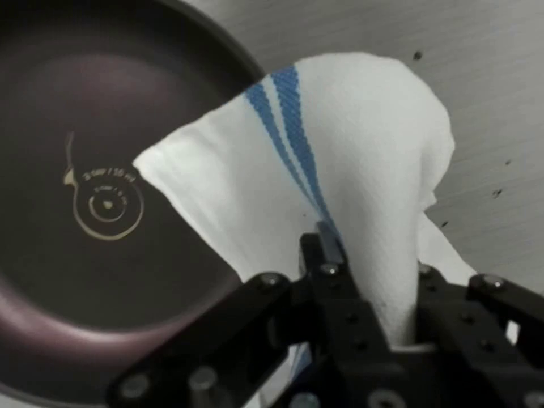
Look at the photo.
(1) Pick the nearer of pixel 275,128 and pixel 1,335.
Solution: pixel 275,128
(2) What's the depth to pixel 341,332?
Solution: about 9.3 centimetres
(3) Where in the image can you see the cloth? Don't guess: give "null" if it isn't shown.
Solution: 362,141
